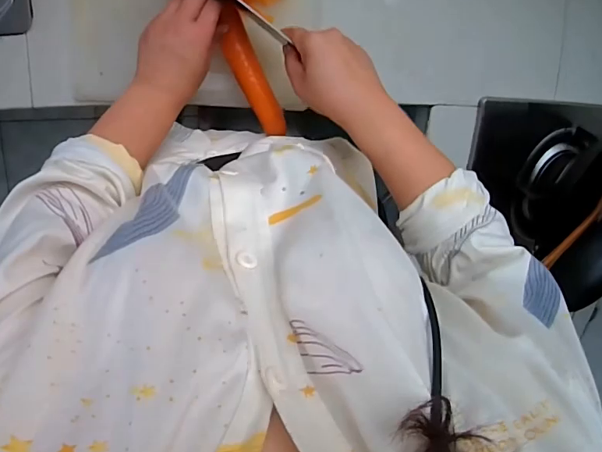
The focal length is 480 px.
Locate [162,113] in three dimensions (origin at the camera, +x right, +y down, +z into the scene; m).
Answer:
(-0.124, -0.101, 0.412)

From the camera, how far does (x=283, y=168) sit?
0.383 m

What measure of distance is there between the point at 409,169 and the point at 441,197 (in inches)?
1.51

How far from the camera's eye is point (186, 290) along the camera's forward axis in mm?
258

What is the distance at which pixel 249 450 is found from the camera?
20.9 cm

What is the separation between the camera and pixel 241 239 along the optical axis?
0.333 m

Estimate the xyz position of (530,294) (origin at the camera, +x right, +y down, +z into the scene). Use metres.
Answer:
(0.182, 0.058, 0.344)

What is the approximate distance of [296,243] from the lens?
0.316 metres

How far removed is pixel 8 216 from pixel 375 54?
485mm

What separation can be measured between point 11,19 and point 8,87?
90 millimetres

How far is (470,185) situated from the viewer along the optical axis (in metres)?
0.410

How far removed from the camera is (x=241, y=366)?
0.246 m

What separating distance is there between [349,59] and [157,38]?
18.2cm

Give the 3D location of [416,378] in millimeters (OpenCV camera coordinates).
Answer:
(65, 82, 246)

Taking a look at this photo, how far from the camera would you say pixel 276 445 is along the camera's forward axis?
219 mm

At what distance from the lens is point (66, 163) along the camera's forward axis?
329mm
